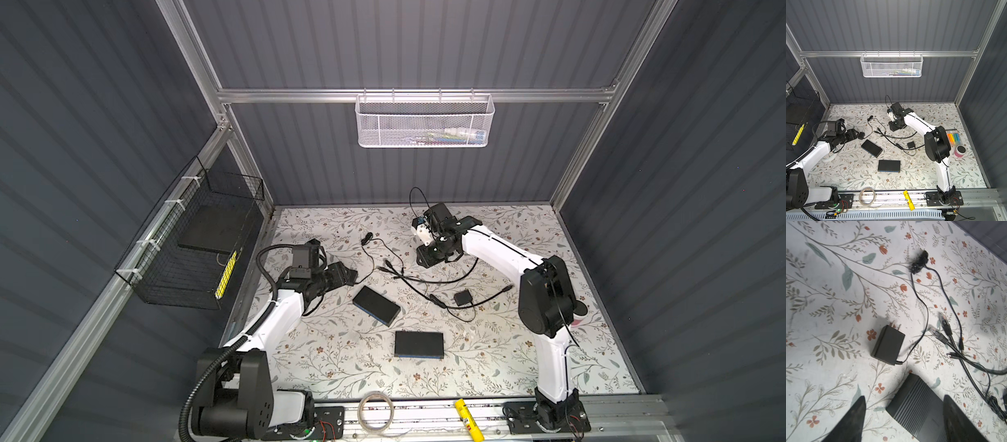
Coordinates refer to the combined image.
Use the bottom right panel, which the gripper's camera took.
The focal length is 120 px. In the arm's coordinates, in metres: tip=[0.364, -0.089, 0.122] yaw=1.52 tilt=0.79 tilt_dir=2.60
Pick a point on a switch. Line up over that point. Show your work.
Switch: at (918, 404)
Going straight down, the gripper lands at: (872, 382)
Offset right in the picture ≈ 0.066 m
Offset up in the picture ≈ -0.032 m
Picture right, in the arm's axes = (cos(yaw), sin(yaw)) = (cos(1.52), sin(1.52)) = (0.051, 0.999)
Picture up, in the arm's axes = (-sin(yaw), cos(yaw)) = (-0.999, 0.051)
Move = offset right × picture right + offset up × picture up = 0.066 × (0.051, 0.999) + (-0.032) × (-0.999, 0.051) = (0.035, 0.064) m
Goal = tip + move = (0.364, -0.089) + (0.035, 0.064) = (0.399, -0.025) m
Distance to move = √(0.035² + 0.064²) = 0.073 m
Lined up to begin with (within 0.02 m)? 0.073 ≥ 0.02, so no
